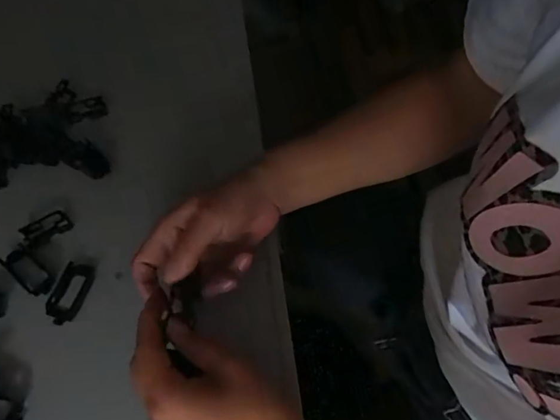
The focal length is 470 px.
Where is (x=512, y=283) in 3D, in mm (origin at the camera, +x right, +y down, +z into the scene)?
(131, 42, 263)

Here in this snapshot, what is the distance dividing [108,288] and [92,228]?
58 mm

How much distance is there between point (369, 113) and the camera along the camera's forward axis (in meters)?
0.370

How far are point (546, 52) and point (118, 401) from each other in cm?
35.0

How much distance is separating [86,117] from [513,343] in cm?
42.9

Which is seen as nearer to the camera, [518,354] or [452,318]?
[518,354]

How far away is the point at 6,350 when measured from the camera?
359 mm

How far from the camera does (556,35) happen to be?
0.239m

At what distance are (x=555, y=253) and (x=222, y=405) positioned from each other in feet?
0.656

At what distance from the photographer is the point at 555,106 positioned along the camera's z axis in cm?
22.7

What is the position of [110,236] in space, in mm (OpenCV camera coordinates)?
(-147, 23, 406)

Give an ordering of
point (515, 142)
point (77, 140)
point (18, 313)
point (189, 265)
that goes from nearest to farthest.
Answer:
point (515, 142) → point (189, 265) → point (18, 313) → point (77, 140)

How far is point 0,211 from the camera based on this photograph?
0.426 metres

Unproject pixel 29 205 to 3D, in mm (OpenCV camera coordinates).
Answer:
(-226, -4, 425)

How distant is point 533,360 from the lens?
23.6cm

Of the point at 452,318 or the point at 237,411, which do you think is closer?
the point at 237,411

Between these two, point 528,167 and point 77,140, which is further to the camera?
point 77,140

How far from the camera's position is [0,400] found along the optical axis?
1.110 feet

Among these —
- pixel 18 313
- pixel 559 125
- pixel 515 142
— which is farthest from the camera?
pixel 18 313

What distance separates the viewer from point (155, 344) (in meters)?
0.299

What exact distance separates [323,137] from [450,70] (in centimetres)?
11.0

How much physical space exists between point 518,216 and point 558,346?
0.070 meters

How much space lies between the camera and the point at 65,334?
36.5cm
